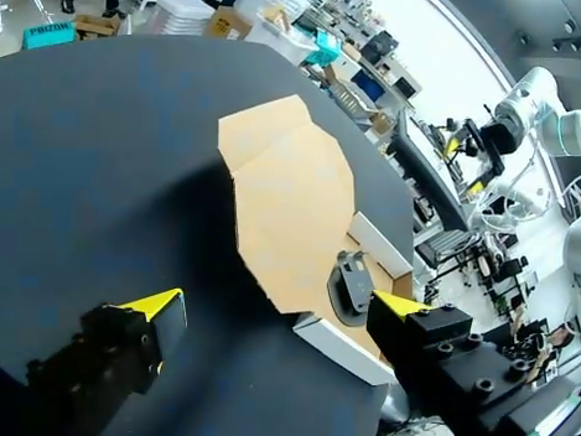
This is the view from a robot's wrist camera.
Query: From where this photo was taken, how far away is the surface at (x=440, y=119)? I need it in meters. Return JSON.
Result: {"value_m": 4.019}
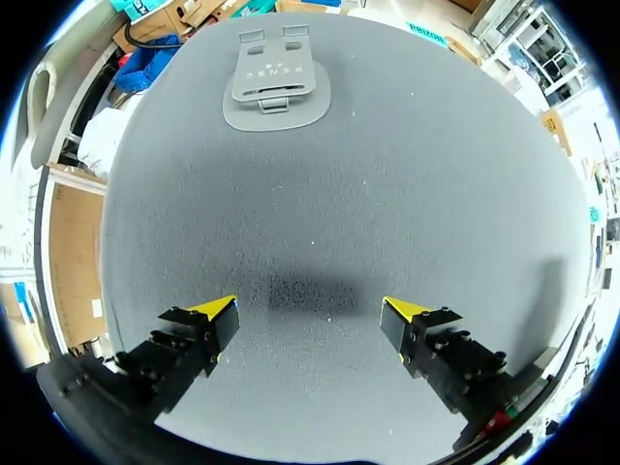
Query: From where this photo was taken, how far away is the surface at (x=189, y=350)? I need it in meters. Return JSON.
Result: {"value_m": 0.053}
